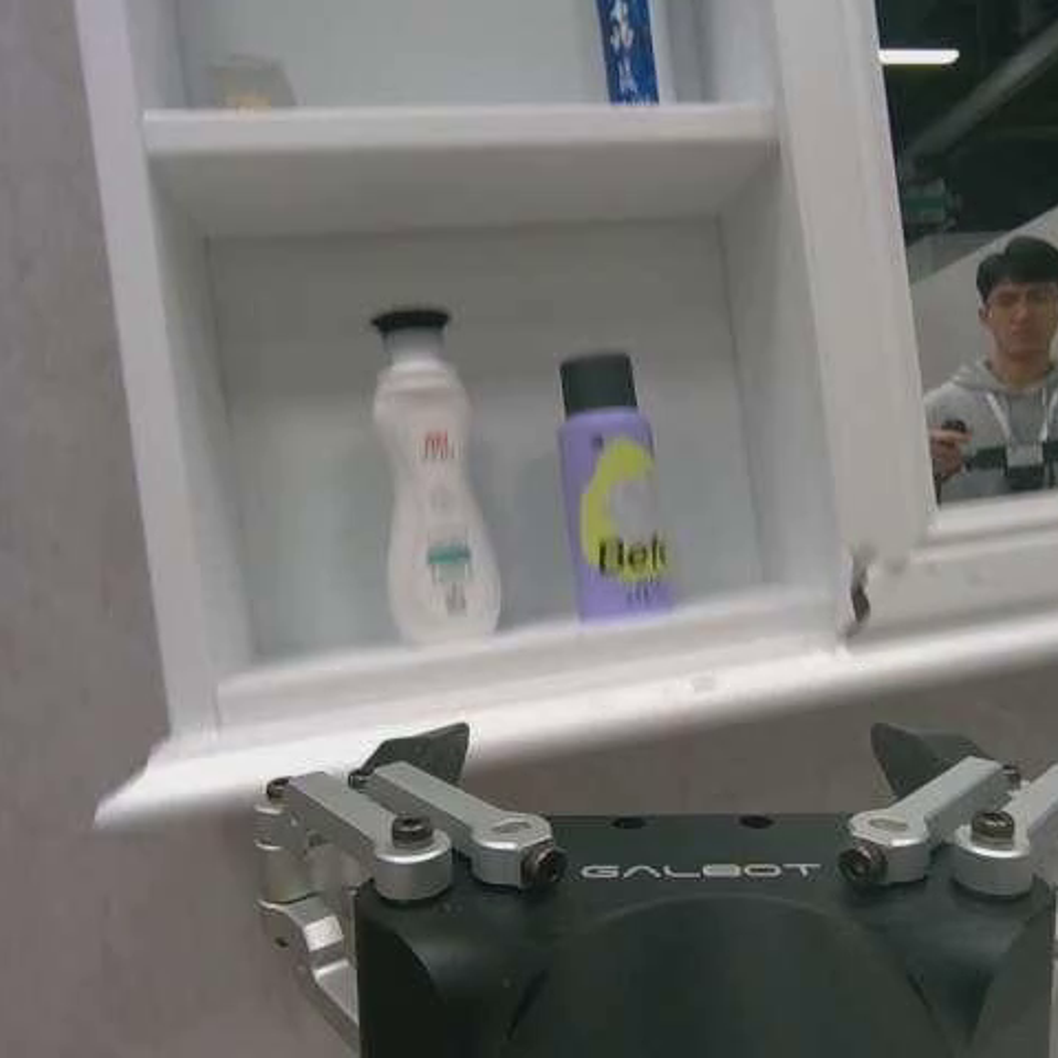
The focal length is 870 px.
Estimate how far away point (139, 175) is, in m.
0.334
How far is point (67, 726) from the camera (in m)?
0.411
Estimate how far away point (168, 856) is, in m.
0.421
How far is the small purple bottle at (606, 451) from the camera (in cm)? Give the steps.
Physical span: about 12.3 cm
Endpoints: (594, 353), (626, 613)
Span in pixels = sqrt((626 - 594)^2 + (613 - 353)^2) = 262 px
Depth = focal length * physical span / span in pixels = 870 * 12.3 / 262 = 40.8 cm
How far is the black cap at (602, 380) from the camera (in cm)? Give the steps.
Physical span: about 3.3 cm
Endpoints: (564, 386), (631, 377)
Span in pixels = sqrt((631 - 564)^2 + (386 - 377)^2) = 68 px
Depth = focal length * physical span / span in pixels = 870 * 3.3 / 68 = 42.2 cm
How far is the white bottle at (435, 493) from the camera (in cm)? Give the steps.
Physical span: about 15.0 cm
Endpoints: (421, 310), (447, 637)
Span in pixels = sqrt((447 - 421)^2 + (637 - 310)^2) = 328 px
Depth = focal length * physical span / span in pixels = 870 * 15.0 / 328 = 39.8 cm
